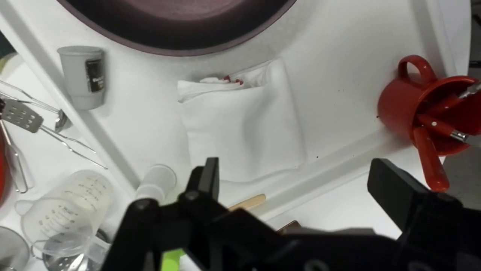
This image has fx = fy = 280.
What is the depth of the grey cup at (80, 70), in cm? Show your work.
Actual span ≈ 7.4 cm
Endpoints: (80, 45), (80, 109)
Apparent span = 109 - 45 = 64 px
Distance from the camera = focal length · actual span / apparent span = 280 · 7.4 / 64 = 32.4 cm
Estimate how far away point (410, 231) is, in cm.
9.0
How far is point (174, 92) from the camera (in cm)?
36.0
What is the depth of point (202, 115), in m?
0.325
